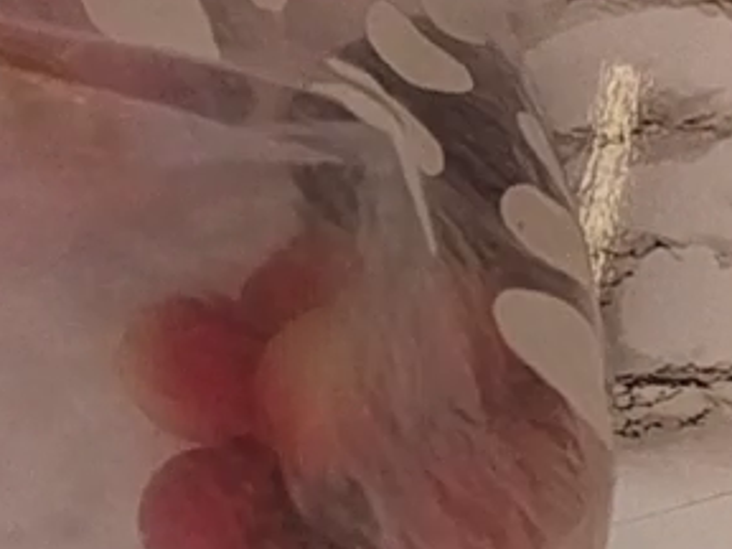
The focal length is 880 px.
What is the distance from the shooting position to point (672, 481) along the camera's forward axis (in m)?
0.298

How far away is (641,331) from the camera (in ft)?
1.002

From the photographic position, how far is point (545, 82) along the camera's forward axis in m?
0.321

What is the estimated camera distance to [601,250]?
0.311 meters

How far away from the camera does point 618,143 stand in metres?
0.313

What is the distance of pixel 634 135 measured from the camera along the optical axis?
312 mm
